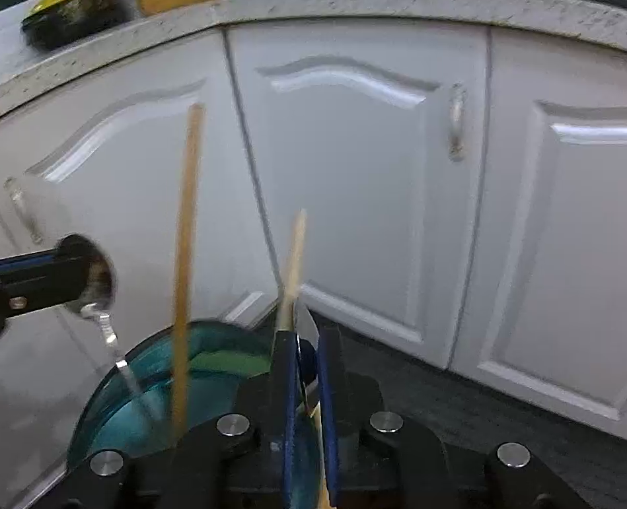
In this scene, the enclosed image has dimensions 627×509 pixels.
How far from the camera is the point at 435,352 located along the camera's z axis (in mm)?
800

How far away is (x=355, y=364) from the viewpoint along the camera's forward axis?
90.4 centimetres

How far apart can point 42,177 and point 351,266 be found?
577 millimetres

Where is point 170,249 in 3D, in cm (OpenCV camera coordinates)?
(-25.9, -0.8, 70.6)

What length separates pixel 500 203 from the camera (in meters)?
0.520

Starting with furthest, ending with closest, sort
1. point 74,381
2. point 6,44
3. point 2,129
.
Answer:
point 6,44 → point 74,381 → point 2,129

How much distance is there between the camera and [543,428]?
687 millimetres

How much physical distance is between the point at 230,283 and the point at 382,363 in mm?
386

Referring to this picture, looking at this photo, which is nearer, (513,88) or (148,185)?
(513,88)

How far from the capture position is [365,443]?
0.273ft

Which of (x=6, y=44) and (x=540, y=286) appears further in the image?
(x=6, y=44)

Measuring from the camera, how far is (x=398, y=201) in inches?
24.99

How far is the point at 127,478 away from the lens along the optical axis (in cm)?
6.4

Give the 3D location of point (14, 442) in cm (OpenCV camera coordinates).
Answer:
(-51.7, 33.7, 51.3)

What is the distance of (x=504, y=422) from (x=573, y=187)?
20.44 inches

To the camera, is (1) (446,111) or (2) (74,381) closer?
(1) (446,111)

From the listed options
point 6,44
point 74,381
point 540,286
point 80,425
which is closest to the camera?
point 80,425

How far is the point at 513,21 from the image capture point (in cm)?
34.7

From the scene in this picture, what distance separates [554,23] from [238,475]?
461 mm

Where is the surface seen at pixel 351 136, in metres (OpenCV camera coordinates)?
(0.060, -0.182, 0.614)

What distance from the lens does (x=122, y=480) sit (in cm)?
6.1

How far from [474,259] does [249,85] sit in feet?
1.587

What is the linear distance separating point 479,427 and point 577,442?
8.78 inches
